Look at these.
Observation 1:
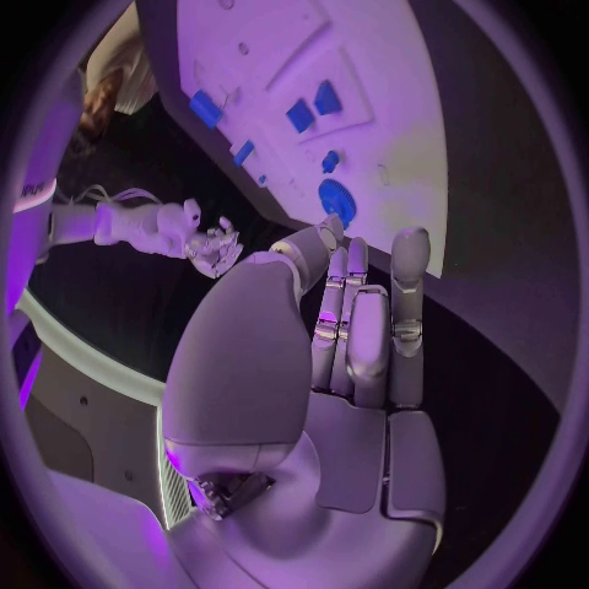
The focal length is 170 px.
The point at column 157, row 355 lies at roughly 110.3 cm from the camera.
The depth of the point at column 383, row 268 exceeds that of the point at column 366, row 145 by 17.4 cm.
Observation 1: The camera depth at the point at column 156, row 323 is 100.6 cm.
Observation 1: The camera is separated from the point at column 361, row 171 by 14.9 cm.
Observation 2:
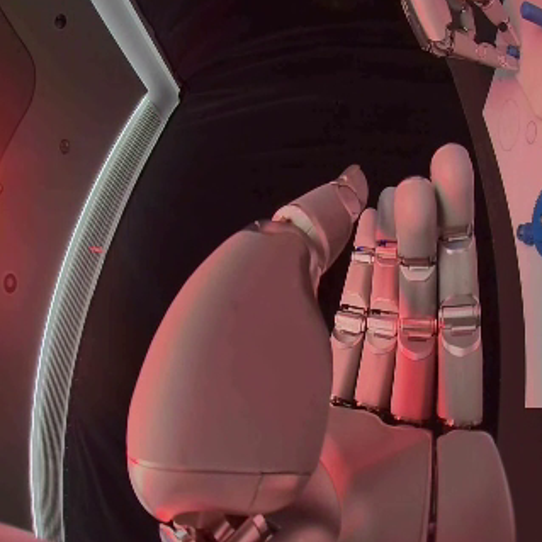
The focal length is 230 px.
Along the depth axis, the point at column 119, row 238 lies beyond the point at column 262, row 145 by 42.1 cm.
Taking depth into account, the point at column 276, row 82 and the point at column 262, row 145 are 29.2 cm apart.
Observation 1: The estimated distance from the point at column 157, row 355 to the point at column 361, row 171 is 167.3 cm.
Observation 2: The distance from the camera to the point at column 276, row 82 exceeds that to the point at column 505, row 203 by 73.9 cm.
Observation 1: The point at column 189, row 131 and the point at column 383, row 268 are 71.6 cm apart.
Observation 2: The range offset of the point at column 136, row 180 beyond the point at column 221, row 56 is 25.9 cm.
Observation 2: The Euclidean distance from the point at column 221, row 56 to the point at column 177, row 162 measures 54.0 cm.
